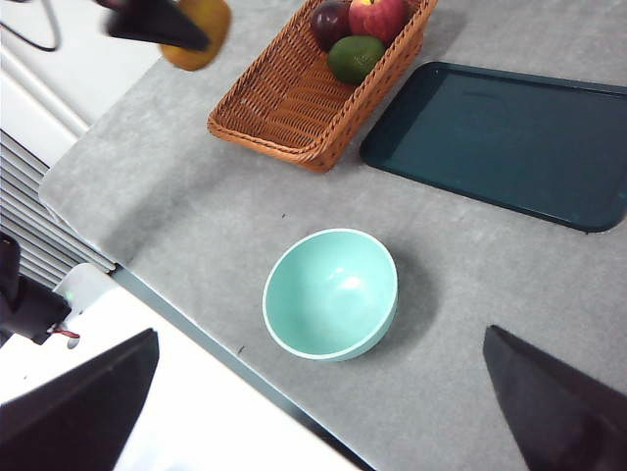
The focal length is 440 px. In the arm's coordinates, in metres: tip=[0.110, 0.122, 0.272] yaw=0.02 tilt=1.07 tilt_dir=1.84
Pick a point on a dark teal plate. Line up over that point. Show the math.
Dark teal plate: pixel (530, 144)
Going straight down, the gripper lands: below the picture
Gap right in the picture ≈ 0.116 m
Gap up in the picture ≈ 0.281 m
Picture right, in the arm's axes = (cos(yaw), sin(yaw)) = (cos(0.02), sin(0.02)) = (1.000, 0.020)
Picture up, in the arm's axes = (-sin(yaw), cos(yaw)) = (-0.020, 1.000)
Move = gap right × picture right + gap up × picture up = 0.116 × (1.000, 0.020) + 0.281 × (-0.020, 1.000) = (0.110, 0.283) m
Goal = tip + move = (0.110, 0.122) + (0.110, 0.283) = (0.220, 0.405) m
Length of the move = √(0.110² + 0.283²) = 0.304 m
Lined up before the move (within 0.02 m)? 0.304 ≥ 0.02, so no
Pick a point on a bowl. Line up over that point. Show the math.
Bowl: pixel (331, 287)
Going straight down, the gripper lands: below the picture
Gap right in the picture ≈ -0.091 m
Gap up in the picture ≈ 0.164 m
Picture right, in the arm's axes = (cos(yaw), sin(yaw)) = (cos(0.02), sin(0.02)) = (1.000, 0.020)
Picture up, in the arm's axes = (-sin(yaw), cos(yaw)) = (-0.020, 1.000)
Move = gap right × picture right + gap up × picture up = -0.091 × (1.000, 0.020) + 0.164 × (-0.020, 1.000) = (-0.094, 0.162) m
Goal = tip + move = (0.110, 0.122) + (-0.094, 0.162) = (0.016, 0.284) m
Length of the move = √((-0.094)² + 0.162²) = 0.187 m
Lined up before the move (within 0.02 m)? 0.187 ≥ 0.02, so no
